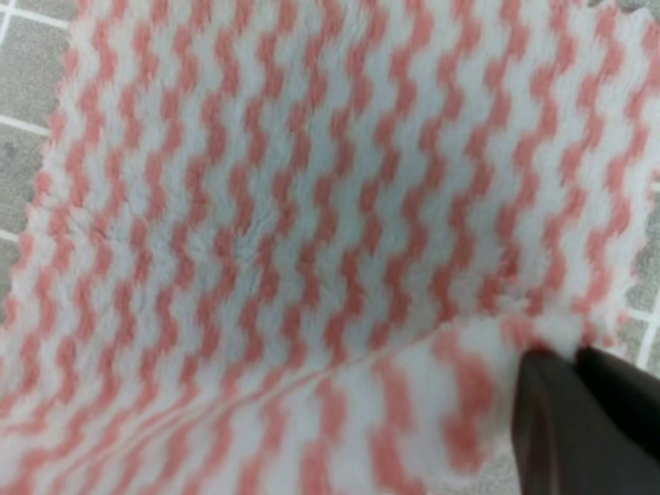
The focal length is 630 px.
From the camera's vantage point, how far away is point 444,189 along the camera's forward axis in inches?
6.58

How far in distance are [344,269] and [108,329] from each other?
0.069 meters

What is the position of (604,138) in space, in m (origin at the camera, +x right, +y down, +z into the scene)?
(0.075, -0.033, 0.166)

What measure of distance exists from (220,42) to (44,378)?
11.4 cm

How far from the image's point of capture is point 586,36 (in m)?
0.185

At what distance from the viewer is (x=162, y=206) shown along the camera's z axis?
17.8 cm

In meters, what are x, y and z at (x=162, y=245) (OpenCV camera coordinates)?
(-0.044, -0.006, 0.178)

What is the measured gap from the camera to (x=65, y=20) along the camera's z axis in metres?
0.220

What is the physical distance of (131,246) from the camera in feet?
0.586

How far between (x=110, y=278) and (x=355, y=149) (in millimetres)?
78

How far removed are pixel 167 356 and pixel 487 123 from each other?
107mm

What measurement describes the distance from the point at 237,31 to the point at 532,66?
90mm

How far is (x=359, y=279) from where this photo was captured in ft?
0.556

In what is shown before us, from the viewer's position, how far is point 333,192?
17.3 centimetres

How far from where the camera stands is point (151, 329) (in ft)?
0.578

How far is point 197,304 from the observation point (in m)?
0.175

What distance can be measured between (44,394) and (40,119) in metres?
0.098

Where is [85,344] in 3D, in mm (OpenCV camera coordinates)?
(-66, 22, 178)
